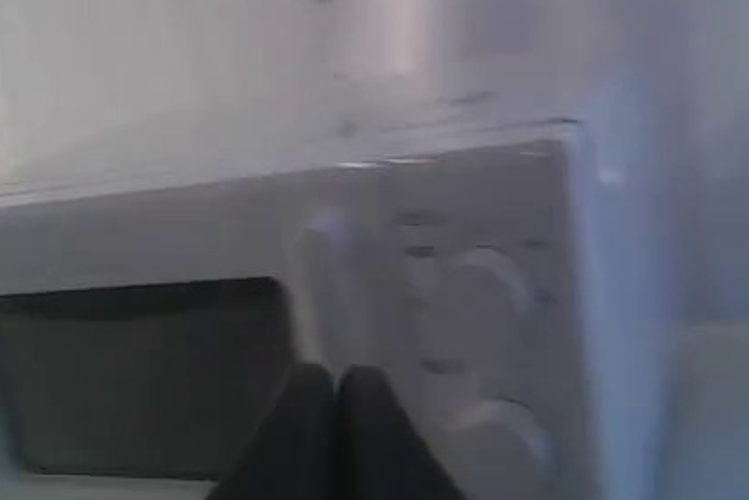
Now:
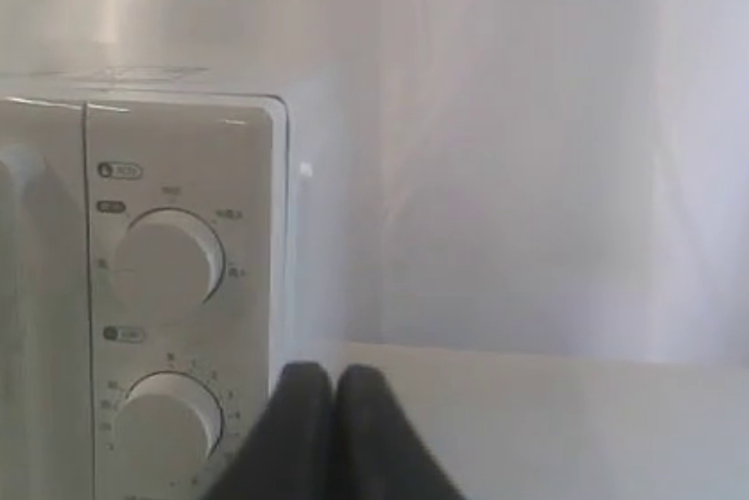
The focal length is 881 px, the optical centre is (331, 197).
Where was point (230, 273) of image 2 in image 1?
[539, 300]
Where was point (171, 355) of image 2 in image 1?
[493, 383]
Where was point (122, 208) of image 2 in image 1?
[432, 252]
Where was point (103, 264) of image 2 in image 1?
[420, 305]
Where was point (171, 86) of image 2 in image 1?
[460, 128]
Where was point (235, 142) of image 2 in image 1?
[528, 178]
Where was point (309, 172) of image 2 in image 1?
[611, 186]
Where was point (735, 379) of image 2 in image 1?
out of view
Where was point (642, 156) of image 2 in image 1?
out of view
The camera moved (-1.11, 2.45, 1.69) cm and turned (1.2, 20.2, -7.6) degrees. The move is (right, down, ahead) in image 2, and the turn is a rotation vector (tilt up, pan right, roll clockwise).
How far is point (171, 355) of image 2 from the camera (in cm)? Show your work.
Same point in image 1: (493, 383)
Lens distortion: small
Without the rotation = (493, 383) rotated by (-1.2, -20.2, 7.6) degrees = (152, 402)
Parallax in y = 402 − 355 = 47 px
Pixels from centre = 402 − 197 = 205 px
Depth = (focal length × move down − pixels from centre × move ahead) ÷ parallax = (881 × 2.45 − 205 × 1.69) ÷ 47 = (2158.45 − 346.45) ÷ 47 = 1812 ÷ 47 = 38.6 cm
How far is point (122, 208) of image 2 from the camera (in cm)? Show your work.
Same point in image 1: (432, 252)
Lens distortion: small
Without the rotation = (432, 252) rotated by (-1.2, -20.2, 7.6) degrees = (108, 264)
Parallax in y = 264 − 208 = 56 px
Pixels from centre = 264 − 197 = 67 px
Depth = (focal length × move down − pixels from centre × move ahead) ÷ parallax = (881 × 2.45 − 67 × 1.69) ÷ 56 = (2158.45 − 113.23) ÷ 56 = 2045.22 ÷ 56 = 36.5 cm
